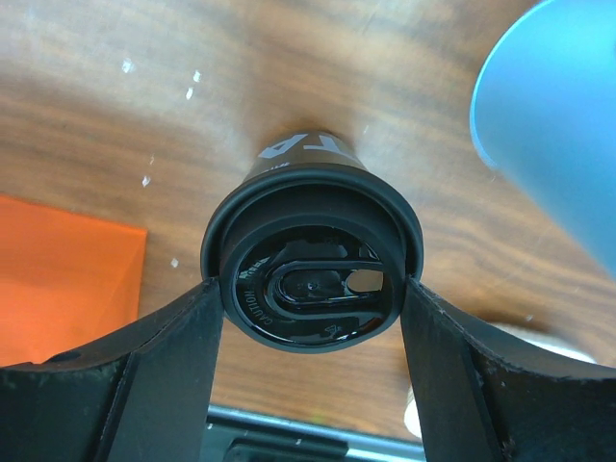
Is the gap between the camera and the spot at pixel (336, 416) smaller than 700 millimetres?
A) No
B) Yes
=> B
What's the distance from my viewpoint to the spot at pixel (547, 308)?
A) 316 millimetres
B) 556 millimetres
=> A
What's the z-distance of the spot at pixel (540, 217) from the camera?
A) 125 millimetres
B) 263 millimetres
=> B
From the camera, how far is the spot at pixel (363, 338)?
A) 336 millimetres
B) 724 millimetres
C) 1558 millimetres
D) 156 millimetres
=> D
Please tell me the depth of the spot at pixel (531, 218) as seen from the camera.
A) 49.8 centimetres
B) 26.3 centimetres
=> B
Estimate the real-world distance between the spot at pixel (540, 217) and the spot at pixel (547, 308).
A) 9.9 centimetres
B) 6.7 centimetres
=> A
